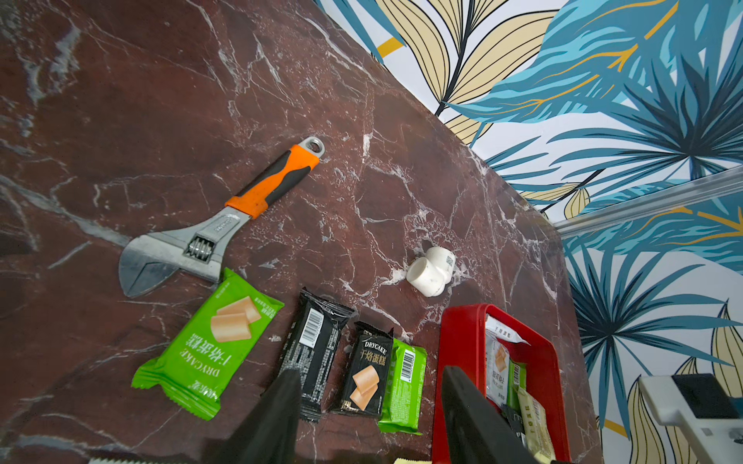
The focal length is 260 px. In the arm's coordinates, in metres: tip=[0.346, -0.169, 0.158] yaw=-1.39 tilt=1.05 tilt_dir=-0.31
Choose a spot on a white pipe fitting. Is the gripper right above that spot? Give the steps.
White pipe fitting: pixel (430, 271)
Where the gripper would land: (250, 362)
Offset right in the image ≈ 0.170 m
Offset up in the image ≈ 0.087 m
Image right, in the arm's axes = (cos(yaw), sin(yaw)) = (cos(-1.39), sin(-1.39)) = (0.180, -0.984)
Image up, in the arm's axes = (-sin(yaw), cos(yaw)) = (0.984, 0.180)
Move = offset right × image right + offset up × image up = 0.170 × (0.180, -0.984) + 0.087 × (0.984, 0.180) = (0.116, -0.152) m
Target = tip + move = (0.346, -0.169) + (0.116, -0.152) = (0.462, -0.321) m
Length of the move = √(0.116² + (-0.152)²) = 0.191 m
Lined up (within 0.02 m)? 0.191 ≥ 0.02, so no
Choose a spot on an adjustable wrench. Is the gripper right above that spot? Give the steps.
Adjustable wrench: pixel (225, 228)
Where the gripper would land: (250, 362)
Offset right in the image ≈ -0.038 m
Offset up in the image ≈ 0.090 m
Image right, in the arm's axes = (cos(yaw), sin(yaw)) = (cos(-1.39), sin(-1.39)) = (0.180, -0.984)
Image up, in the arm's axes = (-sin(yaw), cos(yaw)) = (0.984, 0.180)
Move = offset right × image right + offset up × image up = -0.038 × (0.180, -0.984) + 0.090 × (0.984, 0.180) = (0.082, 0.054) m
Target = tip + move = (0.346, -0.169) + (0.082, 0.054) = (0.428, -0.115) m
Length of the move = √(0.082² + 0.054²) = 0.098 m
Lined up (within 0.02 m)? 0.098 ≥ 0.02, so no
